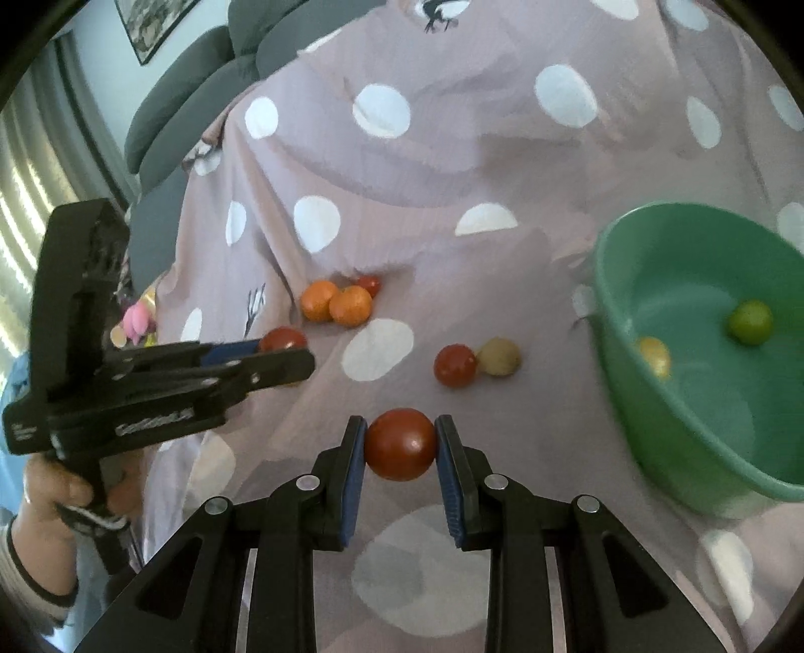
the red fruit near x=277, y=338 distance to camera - 17.0 cm
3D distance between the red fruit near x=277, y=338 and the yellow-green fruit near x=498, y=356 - 13.2 cm
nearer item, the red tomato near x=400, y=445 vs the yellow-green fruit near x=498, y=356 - the red tomato
